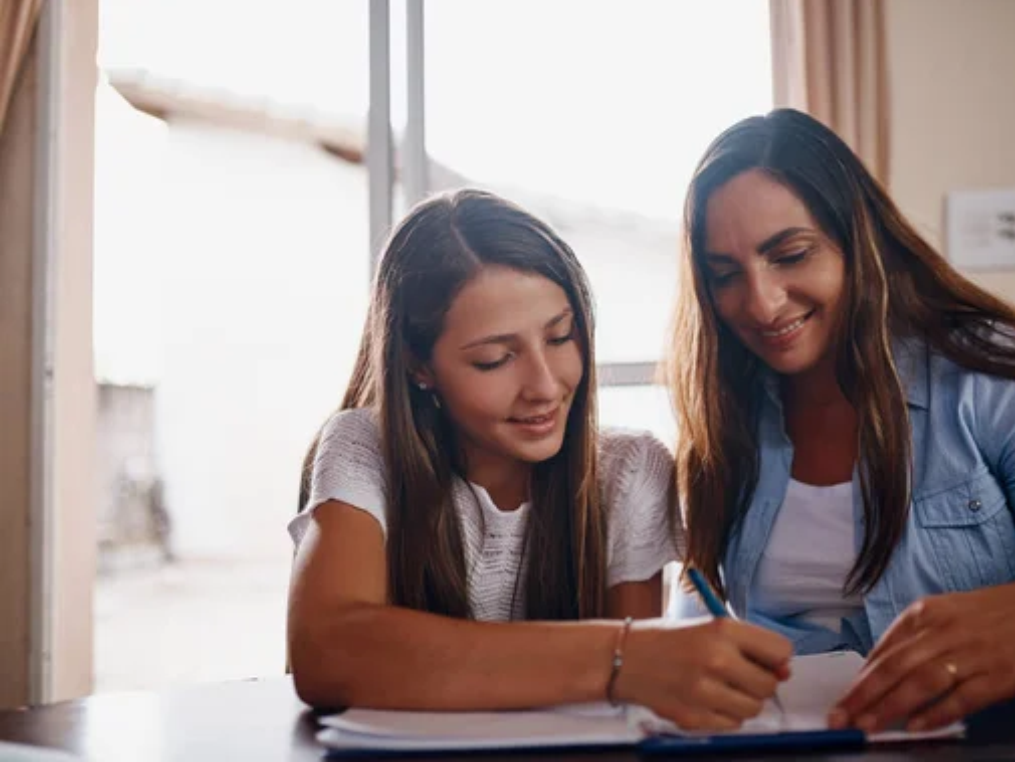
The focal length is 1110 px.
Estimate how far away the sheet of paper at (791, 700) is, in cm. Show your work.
Edges: (626, 714), (964, 725)
True size ≈ 24.5 cm
Apparent size = √((964 − 626)² + (725 − 714)²) = 338 px
Depth = focal length × true size / apparent size = 1110 × 24.5 / 338 = 80.5 cm
